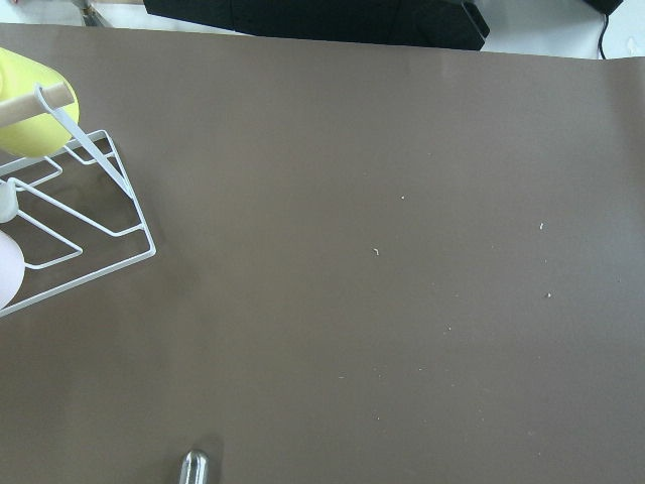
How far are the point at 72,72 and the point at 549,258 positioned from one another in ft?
1.71

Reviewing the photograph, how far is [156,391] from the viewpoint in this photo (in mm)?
410

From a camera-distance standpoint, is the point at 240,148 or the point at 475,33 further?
the point at 475,33

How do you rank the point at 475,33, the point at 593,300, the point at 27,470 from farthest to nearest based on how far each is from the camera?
the point at 475,33 > the point at 593,300 > the point at 27,470

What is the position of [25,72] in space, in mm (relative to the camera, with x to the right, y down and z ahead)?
(-203, -118, 318)

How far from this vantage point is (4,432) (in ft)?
1.28

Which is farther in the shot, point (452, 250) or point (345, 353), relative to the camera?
point (452, 250)

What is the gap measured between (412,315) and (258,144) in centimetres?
22.8

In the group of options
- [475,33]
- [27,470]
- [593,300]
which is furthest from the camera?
[475,33]

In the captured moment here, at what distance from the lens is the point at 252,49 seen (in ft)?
1.63

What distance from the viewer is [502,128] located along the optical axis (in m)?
0.51

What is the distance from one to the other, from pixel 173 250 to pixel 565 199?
404mm

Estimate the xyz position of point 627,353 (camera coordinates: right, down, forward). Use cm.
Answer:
(30.2, 10.8, 46.3)

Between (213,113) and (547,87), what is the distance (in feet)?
1.21

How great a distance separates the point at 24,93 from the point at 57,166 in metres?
0.13

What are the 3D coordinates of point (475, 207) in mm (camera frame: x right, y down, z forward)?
(157, -39, 483)

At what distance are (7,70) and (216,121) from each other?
0.20 m

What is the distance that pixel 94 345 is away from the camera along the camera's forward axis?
0.41 metres

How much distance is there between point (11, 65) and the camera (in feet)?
1.00

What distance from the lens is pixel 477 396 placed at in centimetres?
43.8

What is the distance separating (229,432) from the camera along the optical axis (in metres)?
0.41

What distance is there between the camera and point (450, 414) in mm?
432

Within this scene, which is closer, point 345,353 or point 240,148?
point 345,353
